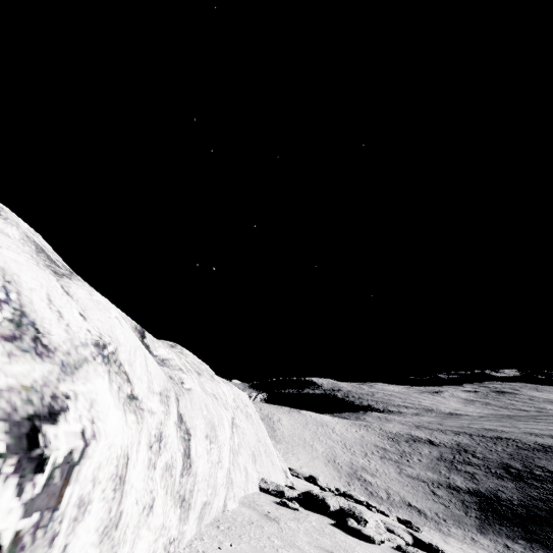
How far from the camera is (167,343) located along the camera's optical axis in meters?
8.98

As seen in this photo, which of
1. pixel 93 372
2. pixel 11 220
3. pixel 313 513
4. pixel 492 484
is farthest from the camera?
pixel 492 484

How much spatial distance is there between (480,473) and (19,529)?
279 feet

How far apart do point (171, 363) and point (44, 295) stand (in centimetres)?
273

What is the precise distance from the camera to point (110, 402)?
2.27 metres

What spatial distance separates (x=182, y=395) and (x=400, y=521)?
66.5 feet

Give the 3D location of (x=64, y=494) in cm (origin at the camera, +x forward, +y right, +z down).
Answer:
(176, -123, 127)

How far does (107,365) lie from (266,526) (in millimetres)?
4840

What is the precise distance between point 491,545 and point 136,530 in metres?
59.0

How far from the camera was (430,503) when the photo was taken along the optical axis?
52.7 metres

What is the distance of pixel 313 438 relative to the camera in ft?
236

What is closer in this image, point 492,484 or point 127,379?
point 127,379

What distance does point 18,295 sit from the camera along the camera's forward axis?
218 cm

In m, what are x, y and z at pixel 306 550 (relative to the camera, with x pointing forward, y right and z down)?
(4.83, 0.44, 4.24)

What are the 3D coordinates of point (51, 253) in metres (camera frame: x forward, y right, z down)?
(4.16, -2.97, -0.29)

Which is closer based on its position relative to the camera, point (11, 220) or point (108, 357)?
point (108, 357)

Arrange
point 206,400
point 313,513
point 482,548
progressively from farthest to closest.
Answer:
point 482,548, point 313,513, point 206,400

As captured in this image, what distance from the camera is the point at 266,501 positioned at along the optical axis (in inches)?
296

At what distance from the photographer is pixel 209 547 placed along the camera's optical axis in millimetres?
3672

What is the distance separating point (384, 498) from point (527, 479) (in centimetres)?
3101

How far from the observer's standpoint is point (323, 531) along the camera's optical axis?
21.5 feet

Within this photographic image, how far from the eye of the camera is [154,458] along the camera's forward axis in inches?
112

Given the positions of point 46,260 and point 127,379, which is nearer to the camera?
point 127,379
